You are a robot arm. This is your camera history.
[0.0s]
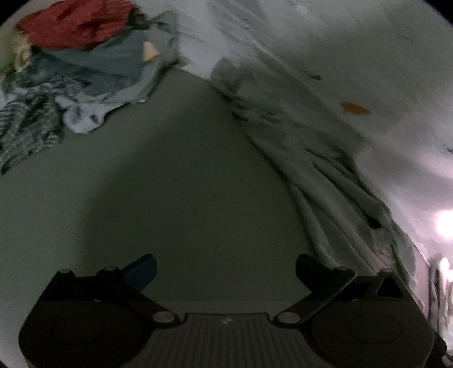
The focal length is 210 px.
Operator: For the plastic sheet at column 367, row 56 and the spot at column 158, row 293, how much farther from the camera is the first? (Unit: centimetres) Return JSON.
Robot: {"result_cm": 6.1}
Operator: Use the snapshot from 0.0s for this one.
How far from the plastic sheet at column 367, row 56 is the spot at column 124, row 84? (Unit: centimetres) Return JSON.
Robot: {"result_cm": 48.2}
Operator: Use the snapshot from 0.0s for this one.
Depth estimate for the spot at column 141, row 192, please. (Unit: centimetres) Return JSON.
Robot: {"result_cm": 27.0}
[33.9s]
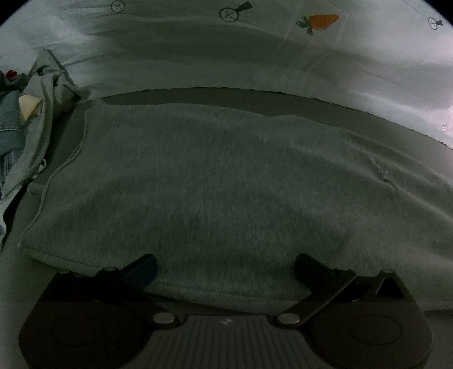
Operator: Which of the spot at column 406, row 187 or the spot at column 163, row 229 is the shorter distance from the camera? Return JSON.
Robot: {"result": "spot at column 163, row 229"}
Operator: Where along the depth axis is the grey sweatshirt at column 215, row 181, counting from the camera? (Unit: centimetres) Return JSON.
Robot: {"result_cm": 19.9}
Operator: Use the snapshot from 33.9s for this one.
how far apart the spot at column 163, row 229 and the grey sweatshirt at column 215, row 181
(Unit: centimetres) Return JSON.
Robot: {"result_cm": 6.6}
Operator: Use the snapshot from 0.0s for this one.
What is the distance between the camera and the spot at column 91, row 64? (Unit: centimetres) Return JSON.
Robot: {"result_cm": 23.6}
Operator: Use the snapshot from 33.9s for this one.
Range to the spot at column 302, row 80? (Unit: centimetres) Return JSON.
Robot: {"result_cm": 28.5}
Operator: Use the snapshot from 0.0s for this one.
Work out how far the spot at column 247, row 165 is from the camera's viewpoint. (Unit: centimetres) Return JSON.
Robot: {"result_cm": 36.2}
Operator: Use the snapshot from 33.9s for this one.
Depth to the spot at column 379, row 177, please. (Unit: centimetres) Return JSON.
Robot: {"result_cm": 21.0}
